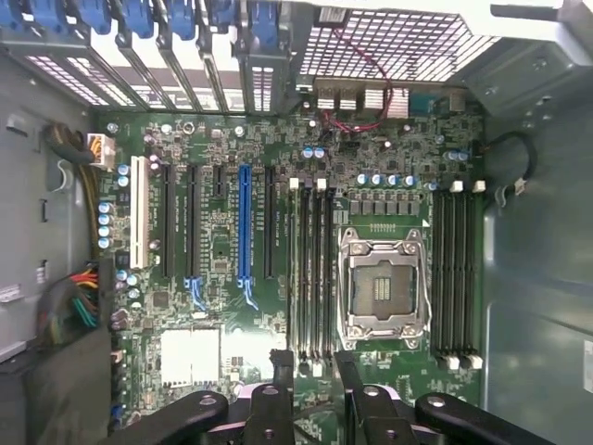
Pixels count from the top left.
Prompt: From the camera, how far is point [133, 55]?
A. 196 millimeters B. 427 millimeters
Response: A. 196 millimeters

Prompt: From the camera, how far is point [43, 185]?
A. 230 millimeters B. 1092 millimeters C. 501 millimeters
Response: A. 230 millimeters

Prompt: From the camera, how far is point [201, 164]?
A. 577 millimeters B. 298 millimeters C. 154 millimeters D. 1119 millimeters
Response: B. 298 millimeters

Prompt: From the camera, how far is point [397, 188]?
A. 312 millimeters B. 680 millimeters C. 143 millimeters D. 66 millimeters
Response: A. 312 millimeters

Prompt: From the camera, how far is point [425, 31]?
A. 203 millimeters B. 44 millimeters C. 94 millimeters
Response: A. 203 millimeters

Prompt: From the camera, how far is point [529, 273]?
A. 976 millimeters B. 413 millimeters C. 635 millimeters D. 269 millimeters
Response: D. 269 millimeters

